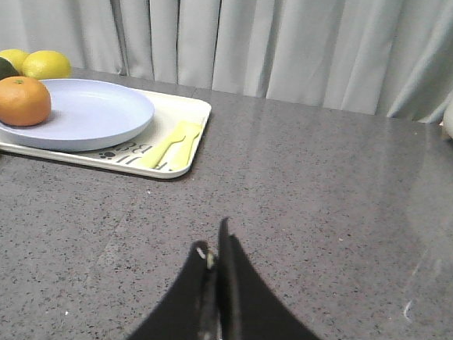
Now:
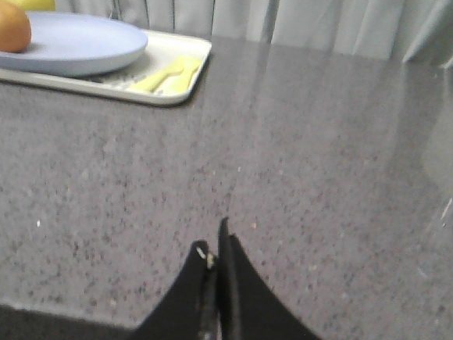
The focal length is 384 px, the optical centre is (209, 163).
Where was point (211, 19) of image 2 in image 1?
[211, 74]
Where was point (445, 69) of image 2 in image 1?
[427, 124]
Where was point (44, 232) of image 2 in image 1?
[71, 323]
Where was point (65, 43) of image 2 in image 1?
[79, 107]
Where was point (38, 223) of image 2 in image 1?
[66, 313]
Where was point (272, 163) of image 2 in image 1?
[260, 242]
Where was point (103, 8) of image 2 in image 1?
[112, 64]
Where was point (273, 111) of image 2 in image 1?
[264, 181]
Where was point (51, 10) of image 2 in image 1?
[66, 76]
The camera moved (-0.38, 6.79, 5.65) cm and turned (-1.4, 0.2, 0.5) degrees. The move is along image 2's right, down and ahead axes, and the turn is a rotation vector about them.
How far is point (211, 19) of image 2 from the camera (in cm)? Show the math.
Match in image 1: (211, 74)
Lens distortion: small
Without the rotation = (211, 74) rotated by (1.4, -0.2, -0.5) degrees = (209, 64)
Disparity in y = 64 - 19 = 45 px
Pixels from centre = 64 - 163 = -99 px
Depth = (focal length * move down - pixels from centre * move ahead) / disparity = (384 * 6.79 - (-99) * 5.65) / 45 = (2607.36 - (-559.35)) / 45 = 3166.71 / 45 = 70.4 cm
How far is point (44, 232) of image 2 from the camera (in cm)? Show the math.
Match in image 1: (71, 323)
Lens distortion: small
Without the rotation = (71, 323) rotated by (1.4, -0.2, -0.5) degrees = (72, 313)
Disparity in y = 313 - 232 = 81 px
Pixels from centre = 313 - 163 = 150 px
Depth = (focal length * move down - pixels from centre * move ahead) / disparity = (384 * 6.79 - 150 * 5.65) / 81 = (2607.36 - 847.5) / 81 = 1759.86 / 81 = 21.7 cm
